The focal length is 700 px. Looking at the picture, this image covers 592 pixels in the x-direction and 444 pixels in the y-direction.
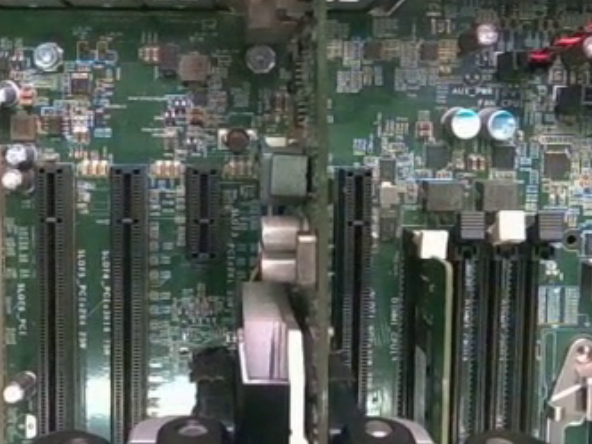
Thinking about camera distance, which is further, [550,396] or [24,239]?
[550,396]

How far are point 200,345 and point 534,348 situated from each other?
0.307 feet

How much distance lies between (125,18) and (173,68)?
1.9cm

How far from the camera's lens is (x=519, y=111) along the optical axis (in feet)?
0.655

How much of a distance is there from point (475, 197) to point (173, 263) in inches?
3.39

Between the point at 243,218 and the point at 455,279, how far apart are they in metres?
0.061

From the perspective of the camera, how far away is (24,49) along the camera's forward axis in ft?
0.605

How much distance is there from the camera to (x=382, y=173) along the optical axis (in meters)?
0.198

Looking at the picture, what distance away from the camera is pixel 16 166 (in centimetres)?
18.1

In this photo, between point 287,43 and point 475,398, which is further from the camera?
point 475,398

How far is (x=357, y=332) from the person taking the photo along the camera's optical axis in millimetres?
200

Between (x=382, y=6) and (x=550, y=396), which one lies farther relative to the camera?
(x=550, y=396)

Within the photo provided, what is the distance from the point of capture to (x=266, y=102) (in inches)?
7.61

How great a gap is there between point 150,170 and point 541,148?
0.109m

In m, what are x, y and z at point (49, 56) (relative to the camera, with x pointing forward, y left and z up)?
(0.184, 0.068, 0.045)

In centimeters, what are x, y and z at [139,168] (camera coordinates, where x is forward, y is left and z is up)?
(18.8, 4.2, 1.5)

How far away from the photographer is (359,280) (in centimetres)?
19.8

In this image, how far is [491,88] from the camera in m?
0.198

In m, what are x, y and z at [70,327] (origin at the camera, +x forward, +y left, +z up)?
(0.196, 0.063, -0.029)

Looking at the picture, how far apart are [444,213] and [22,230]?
0.117m

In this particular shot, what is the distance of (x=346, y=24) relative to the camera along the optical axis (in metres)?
0.192
